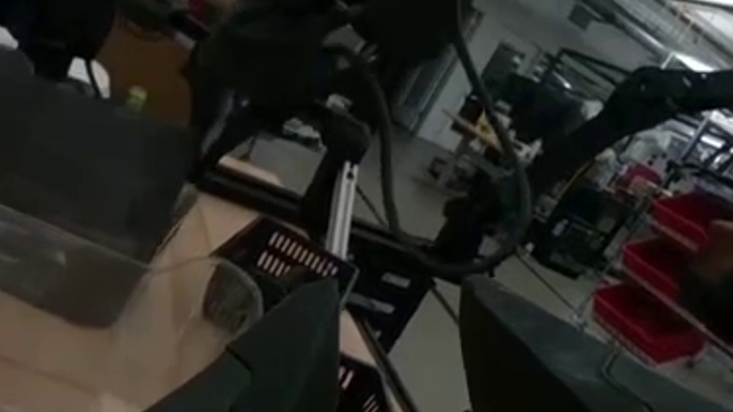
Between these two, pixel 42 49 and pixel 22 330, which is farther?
pixel 42 49

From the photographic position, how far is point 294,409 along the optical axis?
0.209ft

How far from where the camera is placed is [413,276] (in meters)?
0.870

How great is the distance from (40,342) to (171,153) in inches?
5.80

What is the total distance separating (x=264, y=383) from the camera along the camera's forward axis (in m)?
0.066

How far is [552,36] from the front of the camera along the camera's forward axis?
474.0 cm

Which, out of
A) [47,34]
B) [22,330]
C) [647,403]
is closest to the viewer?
[647,403]

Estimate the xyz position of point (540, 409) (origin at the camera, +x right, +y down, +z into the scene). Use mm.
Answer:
(20, 24, 75)

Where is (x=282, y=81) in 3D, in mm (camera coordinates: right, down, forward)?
(-51, -75, 378)

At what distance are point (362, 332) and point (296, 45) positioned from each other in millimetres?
371

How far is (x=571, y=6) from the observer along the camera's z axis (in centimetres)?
474.2

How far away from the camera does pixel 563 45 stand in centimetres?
474.3

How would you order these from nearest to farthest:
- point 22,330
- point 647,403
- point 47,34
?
point 647,403 → point 22,330 → point 47,34

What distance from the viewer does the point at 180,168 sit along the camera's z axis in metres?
0.439

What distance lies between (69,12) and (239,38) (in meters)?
0.348

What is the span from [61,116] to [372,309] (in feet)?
1.677

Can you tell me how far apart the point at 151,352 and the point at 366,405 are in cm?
15.5

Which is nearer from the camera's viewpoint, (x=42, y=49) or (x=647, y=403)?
(x=647, y=403)

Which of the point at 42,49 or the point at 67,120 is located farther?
the point at 42,49

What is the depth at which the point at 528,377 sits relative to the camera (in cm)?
7.8

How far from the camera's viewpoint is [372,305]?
838 millimetres

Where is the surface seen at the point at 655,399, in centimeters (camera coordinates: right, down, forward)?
(2.9, 2.0, 6.5)

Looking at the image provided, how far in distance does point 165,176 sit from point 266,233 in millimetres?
109
